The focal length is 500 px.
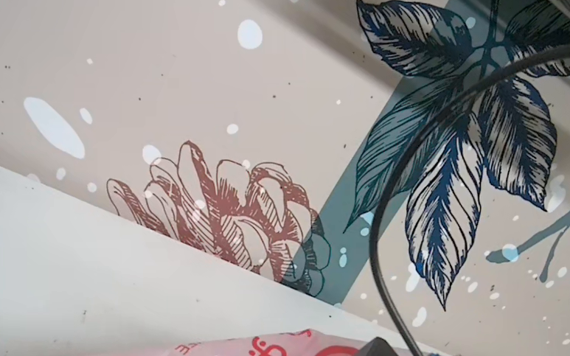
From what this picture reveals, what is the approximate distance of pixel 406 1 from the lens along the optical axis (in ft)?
1.63

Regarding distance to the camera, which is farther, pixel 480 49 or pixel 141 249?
pixel 480 49

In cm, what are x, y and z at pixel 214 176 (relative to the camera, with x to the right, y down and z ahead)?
(-7.5, 0.2, 52.4)

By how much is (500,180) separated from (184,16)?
382 mm

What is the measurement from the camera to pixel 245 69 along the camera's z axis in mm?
492

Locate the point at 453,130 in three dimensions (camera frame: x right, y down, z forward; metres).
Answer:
(0.176, -0.041, 0.556)

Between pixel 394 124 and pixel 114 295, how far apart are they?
0.32 m

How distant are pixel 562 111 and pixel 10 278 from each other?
0.56 metres

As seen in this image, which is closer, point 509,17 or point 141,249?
point 141,249

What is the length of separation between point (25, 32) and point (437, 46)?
0.38 metres

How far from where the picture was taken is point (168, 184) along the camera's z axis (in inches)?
20.37

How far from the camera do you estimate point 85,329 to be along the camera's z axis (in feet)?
1.15

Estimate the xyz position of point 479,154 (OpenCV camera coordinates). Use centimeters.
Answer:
(21.1, -1.9, 57.2)

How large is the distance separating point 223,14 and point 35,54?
6.65 inches

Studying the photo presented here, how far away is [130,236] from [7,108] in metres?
0.15

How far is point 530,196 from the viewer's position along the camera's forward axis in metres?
0.61

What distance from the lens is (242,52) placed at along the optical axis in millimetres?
485

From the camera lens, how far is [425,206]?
0.59 meters

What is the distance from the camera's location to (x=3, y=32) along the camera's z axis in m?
0.44

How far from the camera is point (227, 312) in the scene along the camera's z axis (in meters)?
0.47
